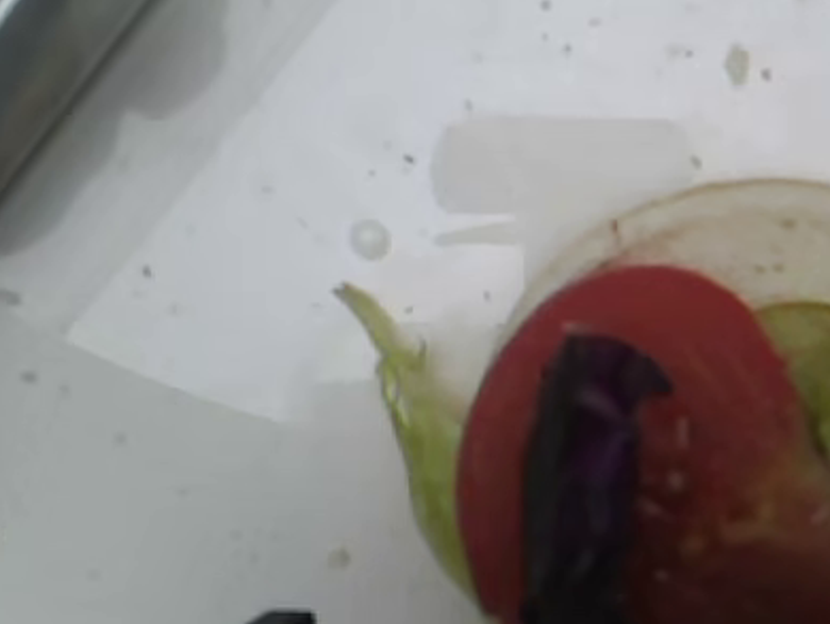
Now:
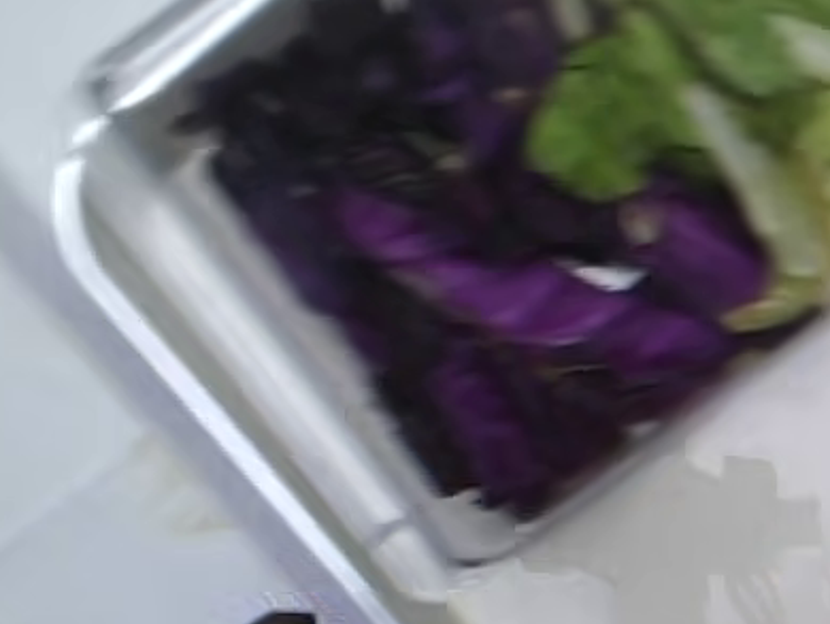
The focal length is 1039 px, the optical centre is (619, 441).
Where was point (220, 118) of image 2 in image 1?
out of view
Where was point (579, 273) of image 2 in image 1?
out of view
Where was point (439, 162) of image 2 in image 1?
out of view
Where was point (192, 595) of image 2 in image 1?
out of view
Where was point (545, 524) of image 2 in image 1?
out of view
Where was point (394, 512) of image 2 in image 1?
out of view
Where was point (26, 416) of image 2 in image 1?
out of view
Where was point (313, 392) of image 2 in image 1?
out of view
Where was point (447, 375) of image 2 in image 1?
out of view
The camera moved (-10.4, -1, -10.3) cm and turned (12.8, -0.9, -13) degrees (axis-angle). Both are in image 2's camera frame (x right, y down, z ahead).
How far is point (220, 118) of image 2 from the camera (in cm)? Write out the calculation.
In image 1: out of view, so can't triangulate
Depth: about 24.1 cm
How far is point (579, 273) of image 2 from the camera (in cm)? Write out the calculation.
In image 1: out of view, so can't triangulate
Depth: about 25.3 cm
